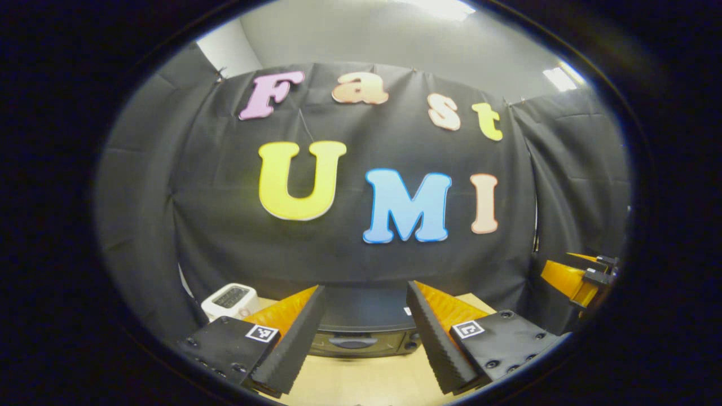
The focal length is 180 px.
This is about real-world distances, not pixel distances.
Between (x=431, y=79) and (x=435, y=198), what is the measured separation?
2.246ft

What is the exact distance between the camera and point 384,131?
0.62 m

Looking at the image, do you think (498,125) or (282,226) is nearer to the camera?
(282,226)

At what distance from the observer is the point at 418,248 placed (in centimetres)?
66.5

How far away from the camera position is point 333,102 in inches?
22.76

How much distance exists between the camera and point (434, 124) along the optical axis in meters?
0.64

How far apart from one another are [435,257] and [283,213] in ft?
2.06

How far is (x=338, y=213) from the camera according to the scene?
615mm

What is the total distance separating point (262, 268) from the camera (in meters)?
0.59

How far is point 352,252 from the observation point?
0.63m

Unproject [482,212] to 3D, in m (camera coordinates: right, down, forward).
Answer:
(0.555, 0.034, 0.684)

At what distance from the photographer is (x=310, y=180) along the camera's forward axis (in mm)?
593

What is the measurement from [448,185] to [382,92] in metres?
0.52

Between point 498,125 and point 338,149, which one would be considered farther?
point 498,125

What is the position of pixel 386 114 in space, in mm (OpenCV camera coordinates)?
(100, -399, 611)

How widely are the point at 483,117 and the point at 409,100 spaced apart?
1.505 feet

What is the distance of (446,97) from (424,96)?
133mm

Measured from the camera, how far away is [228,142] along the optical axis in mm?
529

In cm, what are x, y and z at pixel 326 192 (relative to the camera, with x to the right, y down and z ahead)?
(-11.3, -5.3, 60.0)

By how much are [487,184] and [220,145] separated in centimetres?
116.9
